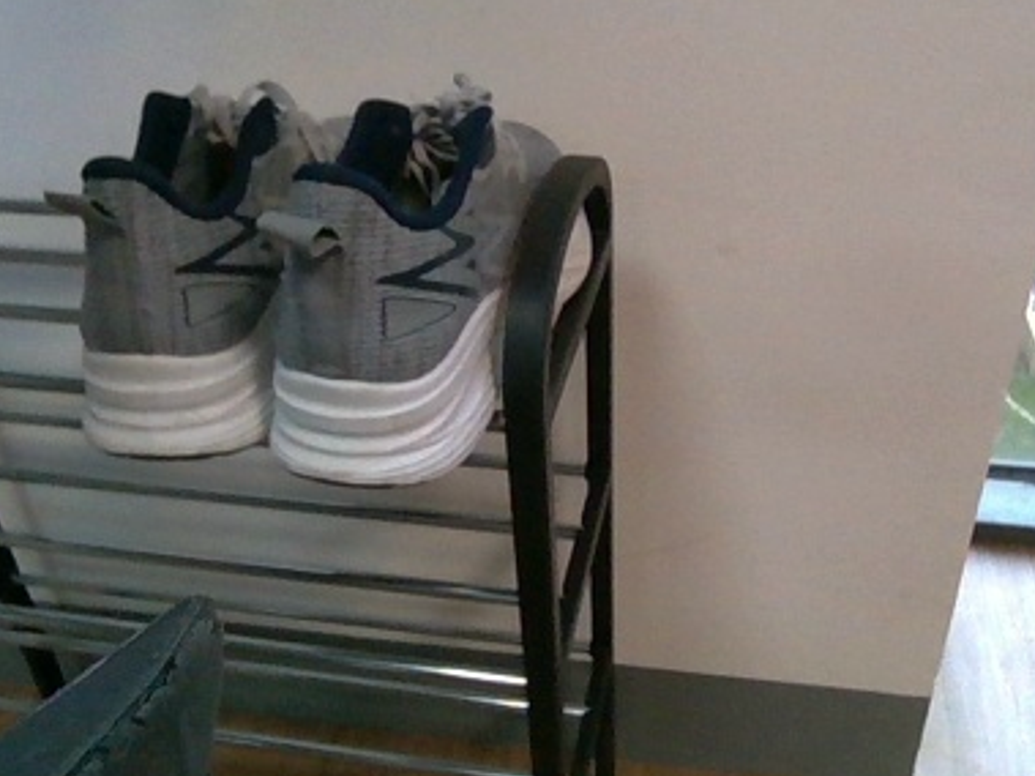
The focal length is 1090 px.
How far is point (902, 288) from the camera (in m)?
0.60
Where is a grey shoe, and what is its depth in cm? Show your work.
Location: (181, 263)
Opposite edges: (181, 100), (208, 451)
Size in pixels = √((208 - 181)² + (451 - 100)²) = 352 px
Real size ≈ 13.9 cm
Depth = focal length × real size / size in pixels = 1090 × 13.9 / 352 = 43.0 cm
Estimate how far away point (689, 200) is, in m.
0.58
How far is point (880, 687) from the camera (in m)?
0.77
